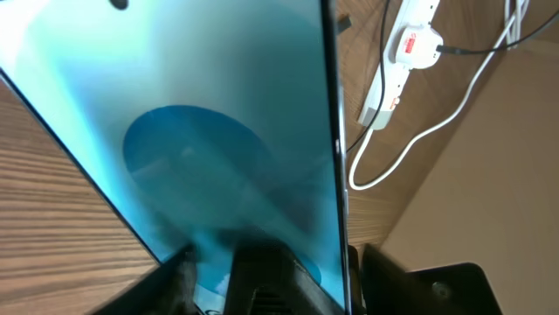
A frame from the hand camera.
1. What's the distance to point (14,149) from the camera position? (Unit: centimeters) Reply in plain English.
From where the picture was taken, point (14,149) is about 19.4 centimeters away.
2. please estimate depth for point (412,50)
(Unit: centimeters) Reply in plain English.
Point (412,50) sits 35.3 centimeters from the camera.
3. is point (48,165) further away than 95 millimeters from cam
Yes.
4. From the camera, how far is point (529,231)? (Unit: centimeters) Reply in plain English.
From where the picture was taken, point (529,231) is about 62.3 centimeters away.
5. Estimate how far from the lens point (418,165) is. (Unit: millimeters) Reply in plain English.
The range from the camera to point (418,165) is 701 millimeters.
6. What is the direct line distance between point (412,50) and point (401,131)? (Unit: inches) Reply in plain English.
The segment joining point (412,50) and point (401,131) has a length of 8.9 inches.
